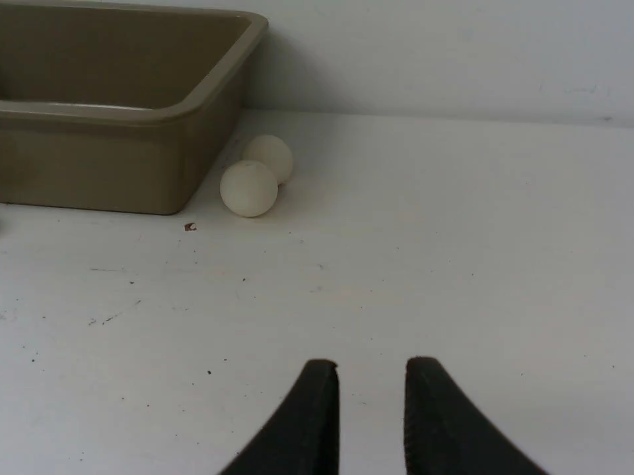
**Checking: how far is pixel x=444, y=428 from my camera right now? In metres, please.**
That's 0.086 metres.

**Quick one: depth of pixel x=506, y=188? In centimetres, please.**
Its depth is about 46.2 centimetres.

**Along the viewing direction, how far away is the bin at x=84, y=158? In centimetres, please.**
The depth is 40.4 centimetres.

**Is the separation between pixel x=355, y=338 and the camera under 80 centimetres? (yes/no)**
yes

